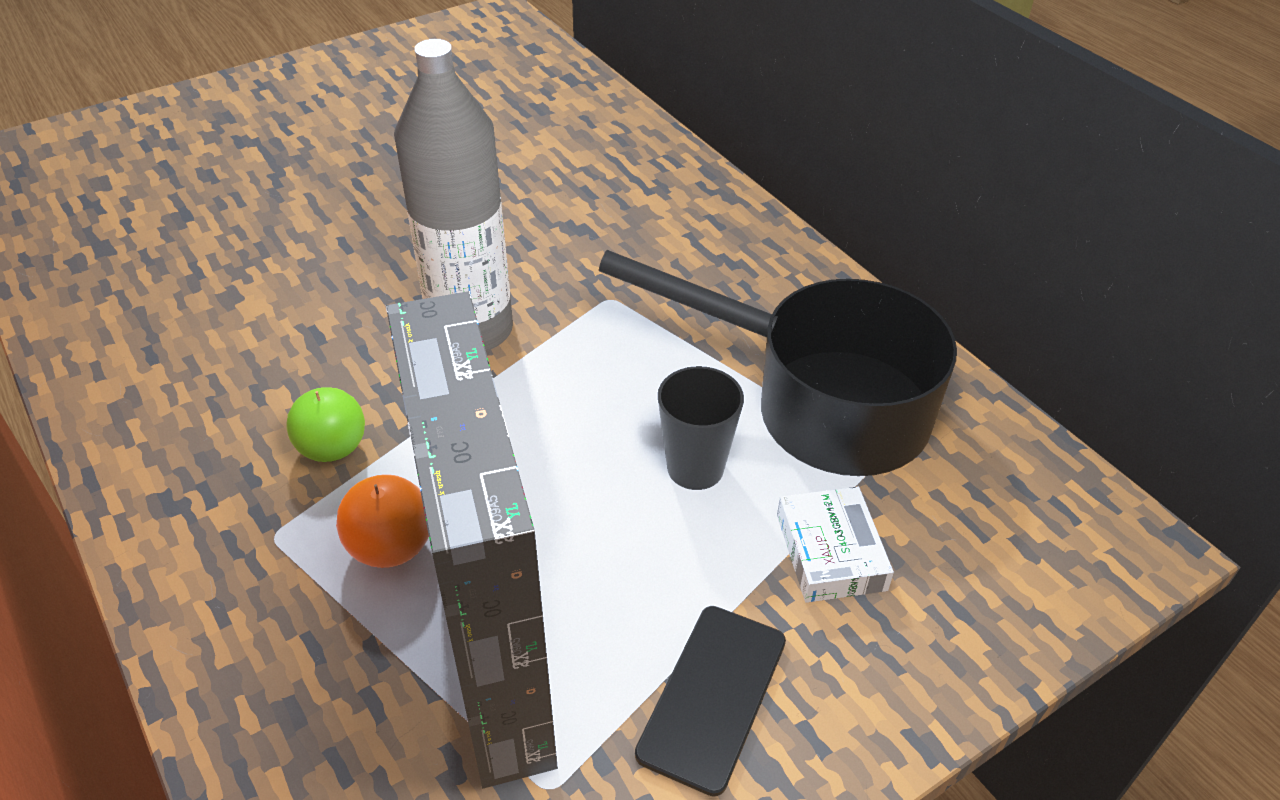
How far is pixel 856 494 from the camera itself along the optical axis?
937 mm

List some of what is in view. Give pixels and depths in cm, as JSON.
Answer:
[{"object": "phone", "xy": [711, 700], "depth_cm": 82.1}]

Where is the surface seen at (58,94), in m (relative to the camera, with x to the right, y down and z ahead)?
(-1.607, -0.844, 2.988)

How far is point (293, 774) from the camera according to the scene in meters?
0.79

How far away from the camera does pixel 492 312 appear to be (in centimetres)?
107.3

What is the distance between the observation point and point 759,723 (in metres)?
0.82

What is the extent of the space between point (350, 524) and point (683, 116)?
37.35 inches

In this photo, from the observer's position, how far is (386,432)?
102.2 cm

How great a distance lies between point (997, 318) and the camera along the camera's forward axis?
1212 mm

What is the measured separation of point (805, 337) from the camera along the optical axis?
42.28 inches

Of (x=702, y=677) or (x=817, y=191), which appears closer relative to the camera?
(x=702, y=677)

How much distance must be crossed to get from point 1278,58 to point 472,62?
2767mm

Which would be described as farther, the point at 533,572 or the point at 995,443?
the point at 995,443

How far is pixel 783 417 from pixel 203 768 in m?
0.55

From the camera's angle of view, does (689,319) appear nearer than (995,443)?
No

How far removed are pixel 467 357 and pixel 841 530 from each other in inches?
15.21

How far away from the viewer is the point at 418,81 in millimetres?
920

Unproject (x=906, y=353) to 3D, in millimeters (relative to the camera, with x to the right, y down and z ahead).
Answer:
(261, -46, 1061)
